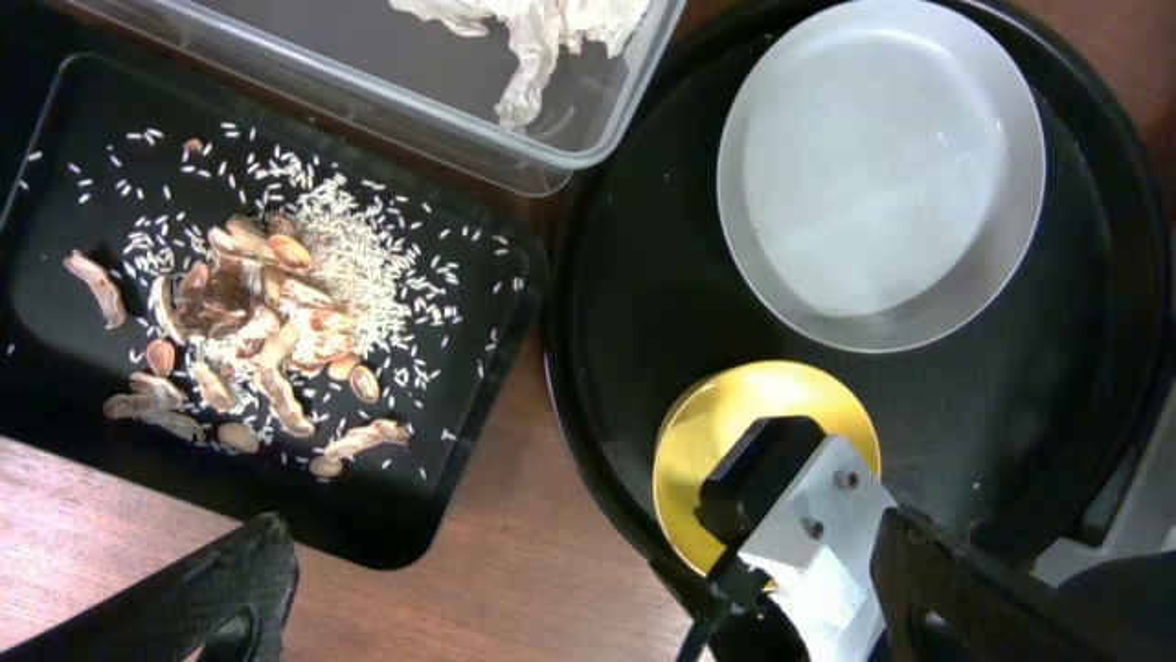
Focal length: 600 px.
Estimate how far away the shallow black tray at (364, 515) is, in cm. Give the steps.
True size: about 19.5 cm
Opposite edges: (175, 495), (321, 131)
Size in the image = sqrt((321 - 175)^2 + (495 - 131)^2) = 392 px
Depth = focal length * true size / size in the image = 600 * 19.5 / 392 = 29.8 cm
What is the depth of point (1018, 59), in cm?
33.3
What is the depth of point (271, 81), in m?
0.294
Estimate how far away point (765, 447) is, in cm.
18.7
